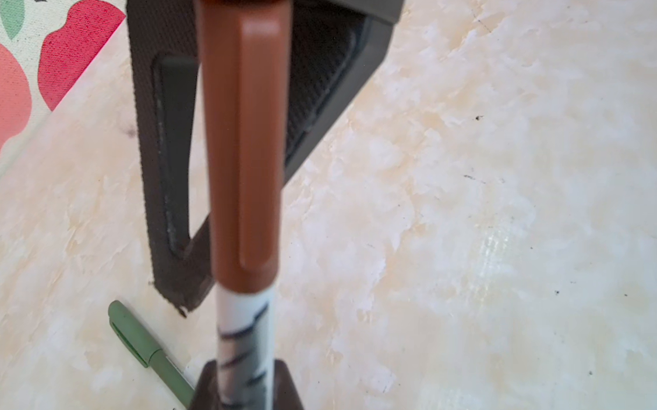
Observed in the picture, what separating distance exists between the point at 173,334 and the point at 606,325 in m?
0.245

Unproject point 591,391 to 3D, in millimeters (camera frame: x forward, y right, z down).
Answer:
(219, 115, 77)

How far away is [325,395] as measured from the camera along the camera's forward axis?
0.779ft

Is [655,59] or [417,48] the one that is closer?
[655,59]

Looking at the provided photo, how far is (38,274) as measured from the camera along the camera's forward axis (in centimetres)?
32.3

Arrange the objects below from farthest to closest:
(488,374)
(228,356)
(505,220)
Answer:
1. (505,220)
2. (488,374)
3. (228,356)

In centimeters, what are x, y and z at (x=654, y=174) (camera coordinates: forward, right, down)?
(25.6, 17.3, -1.9)

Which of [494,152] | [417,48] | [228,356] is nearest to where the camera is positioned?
[228,356]

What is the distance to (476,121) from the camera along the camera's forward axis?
295 mm

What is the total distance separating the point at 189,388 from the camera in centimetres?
24.6

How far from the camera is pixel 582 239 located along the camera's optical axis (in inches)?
9.78

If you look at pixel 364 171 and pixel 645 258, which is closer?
pixel 645 258

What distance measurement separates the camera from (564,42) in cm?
30.9

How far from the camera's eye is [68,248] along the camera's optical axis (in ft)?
1.082

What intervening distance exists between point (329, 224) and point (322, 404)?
0.338 ft

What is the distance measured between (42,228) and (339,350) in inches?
12.30

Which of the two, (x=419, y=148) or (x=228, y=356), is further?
(x=419, y=148)

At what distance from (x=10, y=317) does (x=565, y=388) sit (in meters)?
0.397

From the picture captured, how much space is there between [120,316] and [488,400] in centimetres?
23.2

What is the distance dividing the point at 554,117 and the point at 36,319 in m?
0.416

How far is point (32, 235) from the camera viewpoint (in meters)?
0.347

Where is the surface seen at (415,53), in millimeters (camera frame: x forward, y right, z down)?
(337, 69, -119)

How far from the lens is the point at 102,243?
32.2 centimetres
